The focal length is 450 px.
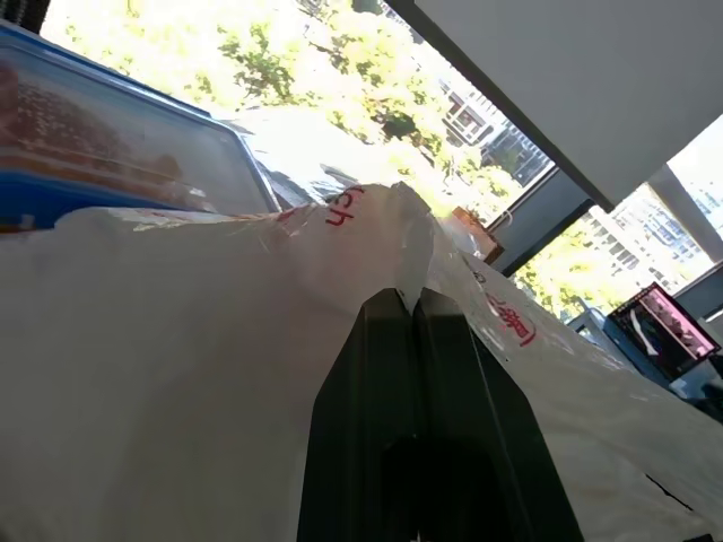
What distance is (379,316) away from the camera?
0.08m

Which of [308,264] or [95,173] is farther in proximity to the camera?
[95,173]

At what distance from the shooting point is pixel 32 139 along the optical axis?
0.23 meters

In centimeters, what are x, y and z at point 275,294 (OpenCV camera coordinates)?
(-2.2, 0.5, 11.5)

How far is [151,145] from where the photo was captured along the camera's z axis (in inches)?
12.44

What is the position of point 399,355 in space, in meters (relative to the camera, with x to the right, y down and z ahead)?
(0.006, 0.013, 0.072)

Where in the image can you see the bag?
[170, 372]

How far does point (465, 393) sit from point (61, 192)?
0.765ft

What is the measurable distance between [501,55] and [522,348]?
2.441 feet

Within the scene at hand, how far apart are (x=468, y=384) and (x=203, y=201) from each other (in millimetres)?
284

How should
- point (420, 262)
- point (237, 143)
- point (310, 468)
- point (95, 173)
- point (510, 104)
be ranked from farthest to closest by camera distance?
point (510, 104)
point (237, 143)
point (95, 173)
point (420, 262)
point (310, 468)

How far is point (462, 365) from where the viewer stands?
0.07m

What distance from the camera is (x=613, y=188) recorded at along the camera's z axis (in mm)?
1048

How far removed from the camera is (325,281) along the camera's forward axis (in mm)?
112

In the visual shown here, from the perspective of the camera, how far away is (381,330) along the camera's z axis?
77 millimetres

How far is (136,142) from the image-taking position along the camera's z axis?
0.30 m

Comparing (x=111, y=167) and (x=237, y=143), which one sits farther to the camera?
(x=237, y=143)
